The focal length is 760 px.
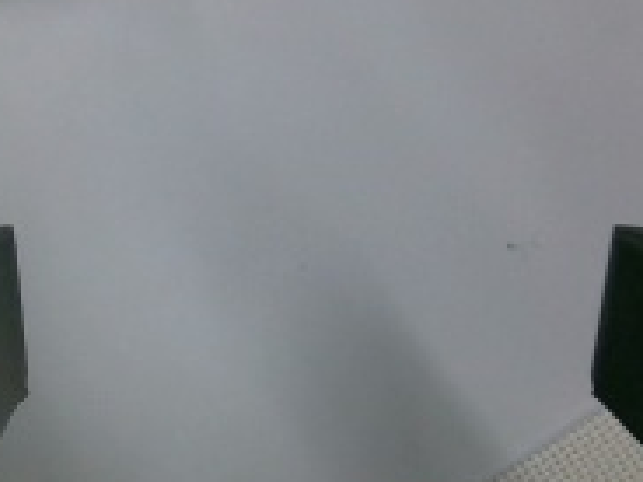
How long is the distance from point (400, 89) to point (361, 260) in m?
0.041

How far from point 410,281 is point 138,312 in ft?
0.186

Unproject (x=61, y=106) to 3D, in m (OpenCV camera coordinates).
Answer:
(-0.060, -0.031, 0.167)

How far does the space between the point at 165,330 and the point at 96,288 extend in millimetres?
18

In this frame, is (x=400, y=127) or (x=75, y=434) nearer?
(x=75, y=434)

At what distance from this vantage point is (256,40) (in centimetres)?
17.4

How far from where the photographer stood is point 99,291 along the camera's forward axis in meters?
0.156

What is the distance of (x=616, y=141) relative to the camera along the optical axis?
17.0cm

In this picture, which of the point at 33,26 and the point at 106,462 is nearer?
the point at 106,462

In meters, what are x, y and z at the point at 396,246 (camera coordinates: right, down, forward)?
(0.015, 0.001, 0.161)

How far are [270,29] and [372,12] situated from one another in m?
0.024

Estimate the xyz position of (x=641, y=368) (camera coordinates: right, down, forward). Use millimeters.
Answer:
(37, 15, 94)

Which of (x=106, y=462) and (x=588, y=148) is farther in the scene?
(x=588, y=148)

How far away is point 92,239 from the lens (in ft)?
0.521

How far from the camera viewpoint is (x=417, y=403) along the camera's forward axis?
15.3 cm

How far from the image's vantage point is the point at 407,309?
15.8 cm

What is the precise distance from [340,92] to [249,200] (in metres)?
0.032

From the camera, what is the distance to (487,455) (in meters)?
0.151

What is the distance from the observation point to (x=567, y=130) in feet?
0.558

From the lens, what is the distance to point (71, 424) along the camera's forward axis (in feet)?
0.486

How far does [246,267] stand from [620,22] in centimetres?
10.1
